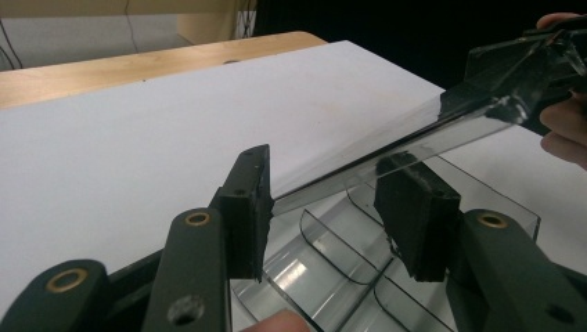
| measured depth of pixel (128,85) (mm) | 303 |
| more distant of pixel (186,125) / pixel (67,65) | pixel (67,65) |
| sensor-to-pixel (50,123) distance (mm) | 238 |
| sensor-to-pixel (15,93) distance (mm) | 286 |
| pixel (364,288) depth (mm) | 190 |
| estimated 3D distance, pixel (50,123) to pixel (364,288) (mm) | 269 |
